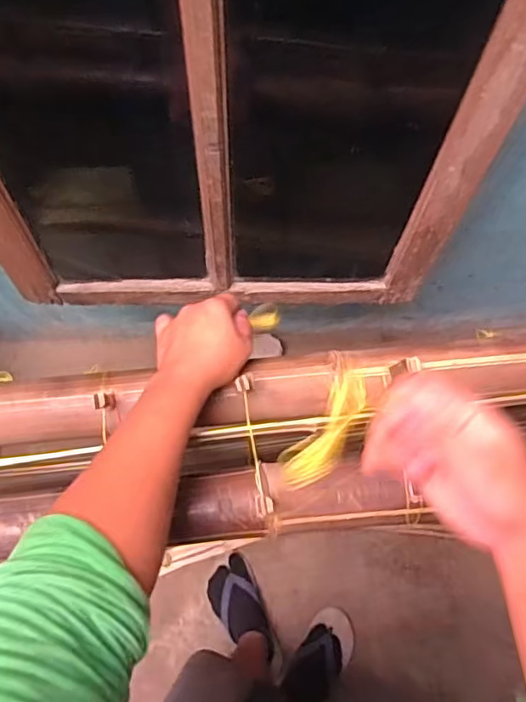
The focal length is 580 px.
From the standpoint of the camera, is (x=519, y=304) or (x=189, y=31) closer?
(x=189, y=31)

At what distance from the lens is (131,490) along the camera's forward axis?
41.8 cm

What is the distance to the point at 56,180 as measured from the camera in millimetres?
914

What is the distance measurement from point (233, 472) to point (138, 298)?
362 millimetres

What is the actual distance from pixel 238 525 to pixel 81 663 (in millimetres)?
268

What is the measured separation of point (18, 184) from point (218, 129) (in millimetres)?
468

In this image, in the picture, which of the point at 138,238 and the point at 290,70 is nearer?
the point at 290,70

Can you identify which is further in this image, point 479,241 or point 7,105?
point 479,241

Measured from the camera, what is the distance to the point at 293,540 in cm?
138.2

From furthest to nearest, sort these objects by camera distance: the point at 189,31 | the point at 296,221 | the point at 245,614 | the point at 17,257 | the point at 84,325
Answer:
1. the point at 84,325
2. the point at 245,614
3. the point at 296,221
4. the point at 17,257
5. the point at 189,31

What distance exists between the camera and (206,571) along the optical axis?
1353mm

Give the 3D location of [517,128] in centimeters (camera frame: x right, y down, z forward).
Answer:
(32.0, -28.1, 73.9)

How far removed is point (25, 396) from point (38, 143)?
0.463m

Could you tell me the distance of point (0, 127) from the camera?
0.834m

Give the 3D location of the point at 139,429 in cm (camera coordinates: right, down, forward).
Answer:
(-10.0, 6.4, 47.3)

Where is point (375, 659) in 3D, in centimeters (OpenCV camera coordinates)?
(24.7, 68.1, 131.3)

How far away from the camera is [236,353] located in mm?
574

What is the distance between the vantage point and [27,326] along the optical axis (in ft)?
4.651

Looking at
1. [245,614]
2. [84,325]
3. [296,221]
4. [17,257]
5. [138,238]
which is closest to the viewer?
[17,257]

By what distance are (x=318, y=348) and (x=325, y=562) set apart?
525mm

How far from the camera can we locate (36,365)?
4.991ft

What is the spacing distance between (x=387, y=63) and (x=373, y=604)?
44.33 inches

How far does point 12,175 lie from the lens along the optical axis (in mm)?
876
